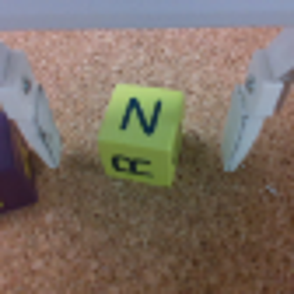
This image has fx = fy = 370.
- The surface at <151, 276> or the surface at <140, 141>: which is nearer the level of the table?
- the surface at <151, 276>
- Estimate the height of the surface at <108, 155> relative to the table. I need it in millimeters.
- 23 millimetres
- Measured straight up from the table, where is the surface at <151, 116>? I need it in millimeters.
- 35 millimetres
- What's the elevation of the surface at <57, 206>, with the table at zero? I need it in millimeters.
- 0 millimetres
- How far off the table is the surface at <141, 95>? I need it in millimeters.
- 36 millimetres
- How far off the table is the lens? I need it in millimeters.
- 164 millimetres
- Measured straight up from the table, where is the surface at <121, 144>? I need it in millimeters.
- 34 millimetres
